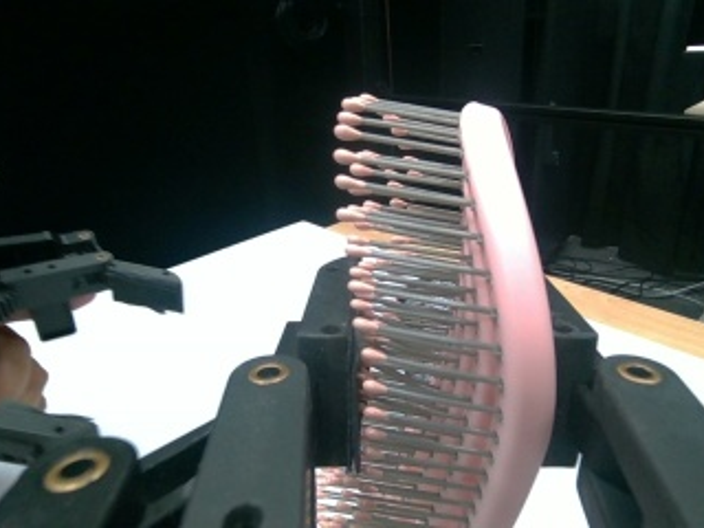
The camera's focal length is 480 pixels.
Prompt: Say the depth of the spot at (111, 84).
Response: 1079 mm.

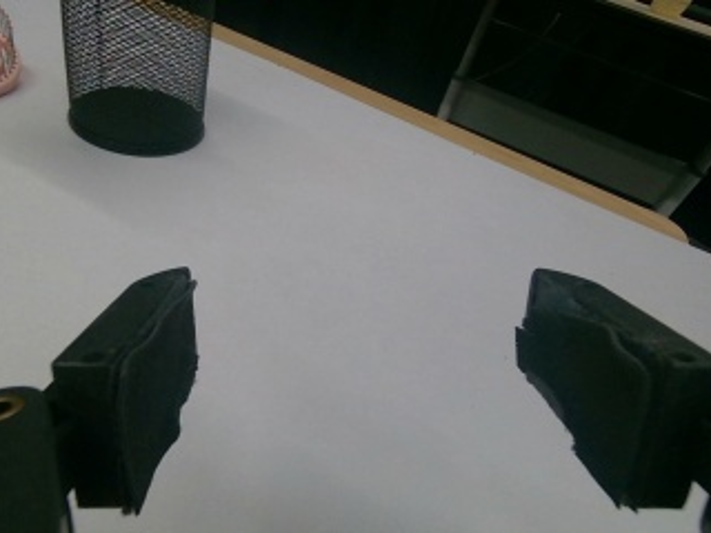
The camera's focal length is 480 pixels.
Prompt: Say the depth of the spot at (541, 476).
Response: 191 mm.

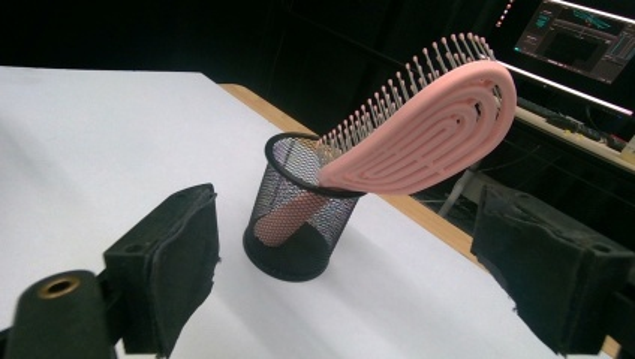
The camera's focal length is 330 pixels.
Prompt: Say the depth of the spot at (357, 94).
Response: 1491 mm.

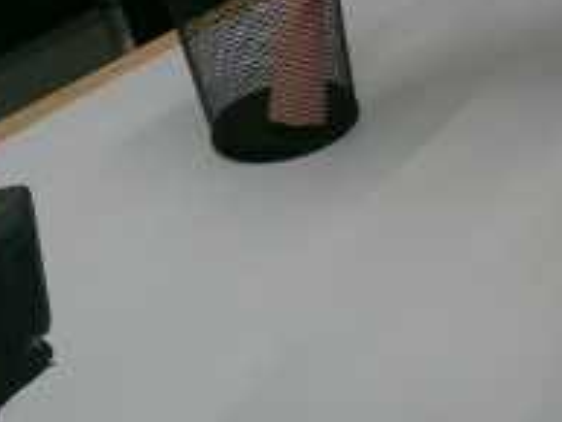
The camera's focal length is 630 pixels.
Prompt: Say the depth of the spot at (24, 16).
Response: 1795 mm.

